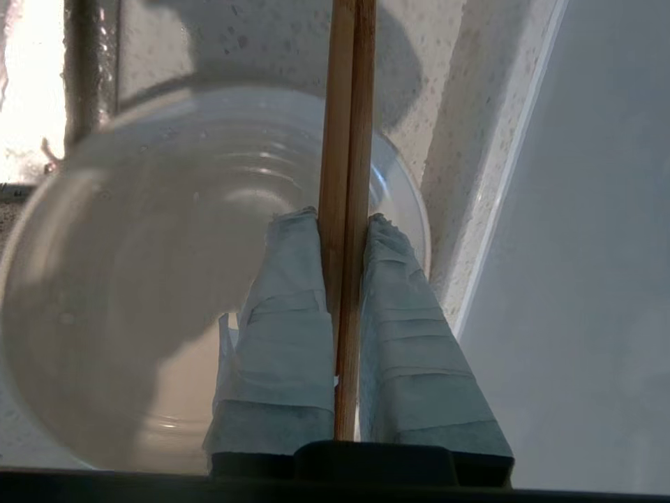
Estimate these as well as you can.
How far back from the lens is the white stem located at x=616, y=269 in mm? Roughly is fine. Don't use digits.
White stem not found.
